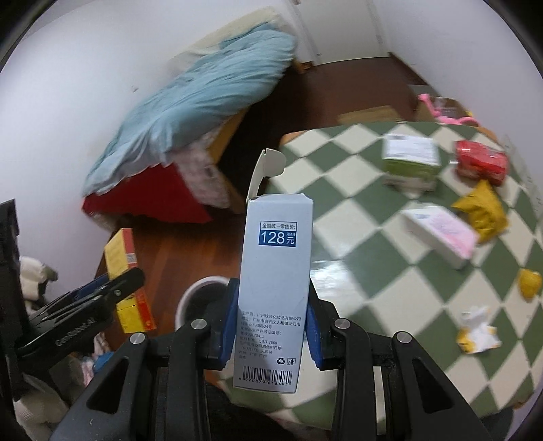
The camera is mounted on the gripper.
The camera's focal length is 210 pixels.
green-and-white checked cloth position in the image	column 390, row 278
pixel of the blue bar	No blue bar in this image
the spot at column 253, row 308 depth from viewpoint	9.6 cm
